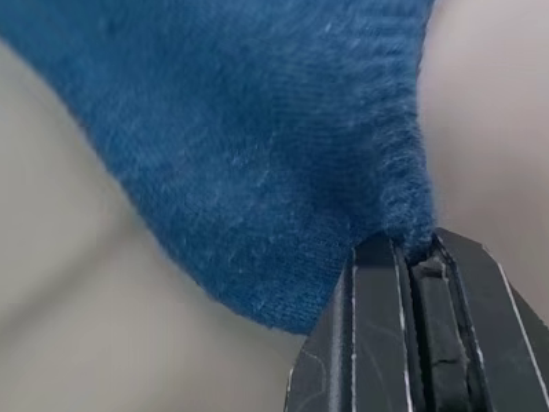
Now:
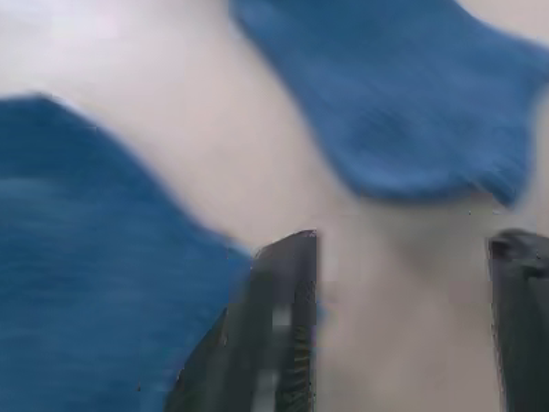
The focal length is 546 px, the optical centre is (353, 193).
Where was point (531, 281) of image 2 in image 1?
on the gripper
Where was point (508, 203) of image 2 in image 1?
moved
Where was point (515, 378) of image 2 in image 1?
on the gripper
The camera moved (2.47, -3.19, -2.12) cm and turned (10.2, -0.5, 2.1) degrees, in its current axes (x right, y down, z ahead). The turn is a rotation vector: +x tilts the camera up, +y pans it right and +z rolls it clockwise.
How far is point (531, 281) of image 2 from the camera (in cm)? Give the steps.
In image 1: it moves with the camera, so can't triangulate
Estimated depth ≈ 7.6 cm
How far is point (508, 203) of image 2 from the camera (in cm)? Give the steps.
In image 1: it moved, so can't triangulate
Estimated depth ≈ 15.2 cm
